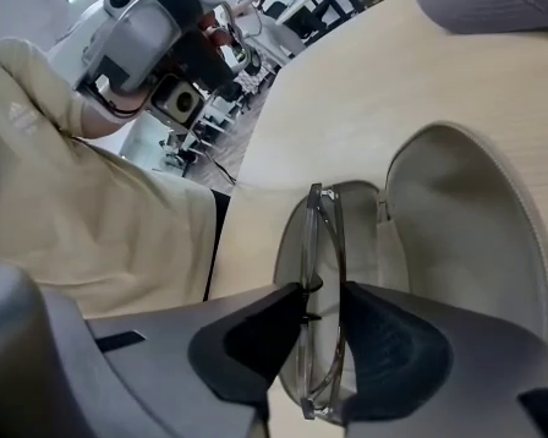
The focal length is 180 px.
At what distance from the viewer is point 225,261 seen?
1.170ft

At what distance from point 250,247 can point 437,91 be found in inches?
11.99

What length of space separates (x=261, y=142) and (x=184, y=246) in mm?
267

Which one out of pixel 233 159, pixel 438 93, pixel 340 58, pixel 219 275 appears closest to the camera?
pixel 438 93

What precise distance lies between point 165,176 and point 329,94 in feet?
1.219

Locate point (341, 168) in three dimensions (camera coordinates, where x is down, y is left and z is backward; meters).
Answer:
(-0.051, -0.068, -0.174)

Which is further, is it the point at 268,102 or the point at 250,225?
the point at 268,102

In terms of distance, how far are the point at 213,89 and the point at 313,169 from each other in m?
0.136

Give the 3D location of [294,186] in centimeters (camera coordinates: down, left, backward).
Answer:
(-4.1, -2.5, -23.5)

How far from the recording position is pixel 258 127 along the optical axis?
1.328 feet

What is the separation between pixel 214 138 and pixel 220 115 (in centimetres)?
89.1

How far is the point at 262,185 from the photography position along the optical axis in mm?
307

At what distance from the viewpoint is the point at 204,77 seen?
0.122 metres

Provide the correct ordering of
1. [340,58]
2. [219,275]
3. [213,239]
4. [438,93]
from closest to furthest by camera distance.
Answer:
[438,93], [340,58], [219,275], [213,239]

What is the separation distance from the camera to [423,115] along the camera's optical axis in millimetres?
107

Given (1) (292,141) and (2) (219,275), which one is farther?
(2) (219,275)

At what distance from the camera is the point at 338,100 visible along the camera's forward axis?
0.663ft

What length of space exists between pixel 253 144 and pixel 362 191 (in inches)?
12.32

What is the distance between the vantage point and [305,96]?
273 mm

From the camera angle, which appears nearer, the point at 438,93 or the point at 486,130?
the point at 486,130

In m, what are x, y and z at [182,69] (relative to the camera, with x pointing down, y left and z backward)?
(-0.110, 0.077, -0.114)

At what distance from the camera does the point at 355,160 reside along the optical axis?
16.1 cm

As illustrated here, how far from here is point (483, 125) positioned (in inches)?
2.61
